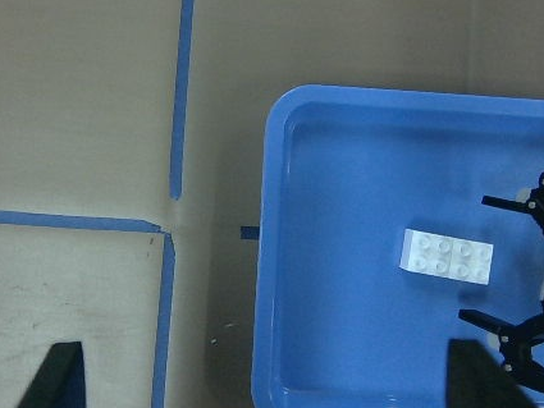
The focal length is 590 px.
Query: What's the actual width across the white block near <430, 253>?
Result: About 0.031 m
